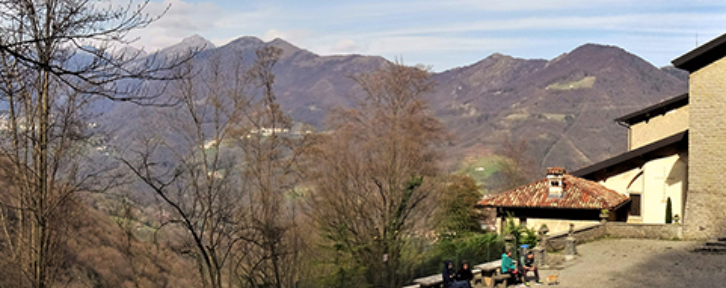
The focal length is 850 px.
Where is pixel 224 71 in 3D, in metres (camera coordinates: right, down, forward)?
(-4.77, -2.51, 29.55)

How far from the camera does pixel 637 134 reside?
3391 cm

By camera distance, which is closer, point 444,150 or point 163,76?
point 163,76

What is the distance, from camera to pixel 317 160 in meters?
35.5

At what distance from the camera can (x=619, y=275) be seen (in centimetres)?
2116

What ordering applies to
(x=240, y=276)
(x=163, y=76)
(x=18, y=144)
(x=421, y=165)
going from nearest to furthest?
(x=163, y=76), (x=18, y=144), (x=240, y=276), (x=421, y=165)

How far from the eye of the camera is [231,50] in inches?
1597

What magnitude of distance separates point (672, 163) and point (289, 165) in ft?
46.0

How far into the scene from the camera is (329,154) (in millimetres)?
37290

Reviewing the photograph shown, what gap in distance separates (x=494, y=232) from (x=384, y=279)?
4.39 meters

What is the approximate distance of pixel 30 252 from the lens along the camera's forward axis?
15023 mm

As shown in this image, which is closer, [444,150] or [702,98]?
[702,98]

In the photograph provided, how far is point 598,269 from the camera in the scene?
2216 centimetres

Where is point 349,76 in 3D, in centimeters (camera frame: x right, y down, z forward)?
(-64, -335, 4170)

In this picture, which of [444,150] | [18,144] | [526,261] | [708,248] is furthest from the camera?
[444,150]

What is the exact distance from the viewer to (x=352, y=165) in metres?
37.4

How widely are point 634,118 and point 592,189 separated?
6.69 meters

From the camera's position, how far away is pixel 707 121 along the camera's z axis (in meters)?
26.9

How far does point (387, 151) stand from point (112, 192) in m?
16.2

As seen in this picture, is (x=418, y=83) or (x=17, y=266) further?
(x=418, y=83)

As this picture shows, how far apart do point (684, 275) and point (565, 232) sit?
22.2 feet

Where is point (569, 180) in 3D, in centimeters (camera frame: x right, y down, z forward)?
(721, 126, 2926)

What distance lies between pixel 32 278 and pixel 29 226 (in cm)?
146
